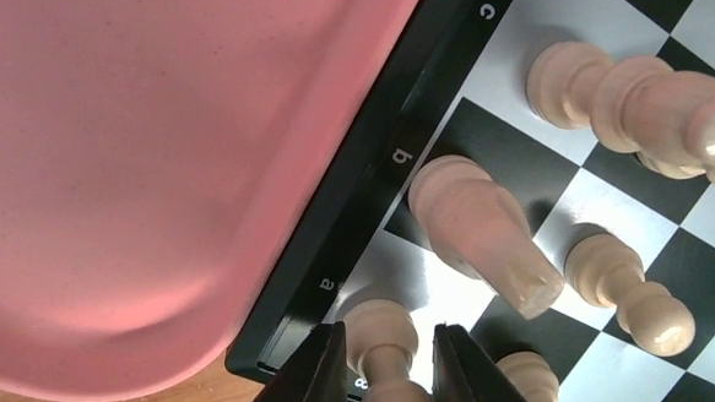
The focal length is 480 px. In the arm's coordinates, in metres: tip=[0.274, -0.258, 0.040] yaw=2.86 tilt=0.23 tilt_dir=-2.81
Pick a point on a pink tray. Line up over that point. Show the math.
Pink tray: at (198, 34)
Where the gripper would land: (391, 354)
Error right in the image ≈ -0.034 m
Error up in the image ≈ 0.061 m
Image right, in the arm's axes = (cos(yaw), sin(yaw)) = (cos(2.86), sin(2.86)) = (-0.961, 0.278)
Image up, in the arm's axes = (-sin(yaw), cos(yaw)) = (-0.278, -0.961)
Move = error right × image right + error up × image up = -0.034 × (-0.961, 0.278) + 0.061 × (-0.278, -0.961) = (0.016, -0.068) m
Target = tip + move = (0.274, -0.258) + (0.016, -0.068) = (0.290, -0.326) m
Length of the move = √(0.016² + (-0.068)²) = 0.070 m
Lined up before moving (within 0.02 m)? 0.070 ≥ 0.02, so no
